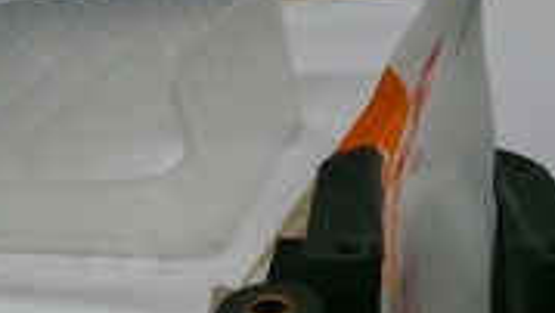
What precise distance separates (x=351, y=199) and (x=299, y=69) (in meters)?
0.366

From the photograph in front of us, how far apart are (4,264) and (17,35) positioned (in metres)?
0.163

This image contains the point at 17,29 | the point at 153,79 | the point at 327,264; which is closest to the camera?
the point at 327,264

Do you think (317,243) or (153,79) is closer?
(317,243)

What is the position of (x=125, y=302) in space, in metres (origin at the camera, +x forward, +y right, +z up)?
(0.312, -0.067, -0.066)

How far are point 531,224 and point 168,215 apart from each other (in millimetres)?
237

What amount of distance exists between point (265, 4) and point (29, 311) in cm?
18.4

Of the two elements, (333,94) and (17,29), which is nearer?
(333,94)

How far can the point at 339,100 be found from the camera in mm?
402

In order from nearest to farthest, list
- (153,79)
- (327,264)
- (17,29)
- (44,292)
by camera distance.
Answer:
(327,264), (44,292), (153,79), (17,29)

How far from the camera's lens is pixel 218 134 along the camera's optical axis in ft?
1.012

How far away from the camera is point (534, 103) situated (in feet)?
1.101

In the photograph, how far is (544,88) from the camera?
1.133ft

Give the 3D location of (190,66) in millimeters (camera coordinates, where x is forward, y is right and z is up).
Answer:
(286, -34, 37)

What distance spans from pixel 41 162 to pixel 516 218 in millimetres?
294

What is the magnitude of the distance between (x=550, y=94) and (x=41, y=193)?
253mm

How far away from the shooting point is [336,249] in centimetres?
7.9

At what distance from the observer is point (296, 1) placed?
1.826ft

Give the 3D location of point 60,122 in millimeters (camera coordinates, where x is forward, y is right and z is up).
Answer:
(347, -104, 16)

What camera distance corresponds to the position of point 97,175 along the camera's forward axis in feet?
1.212

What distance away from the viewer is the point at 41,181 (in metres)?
0.315

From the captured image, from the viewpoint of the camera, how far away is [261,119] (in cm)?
34.7
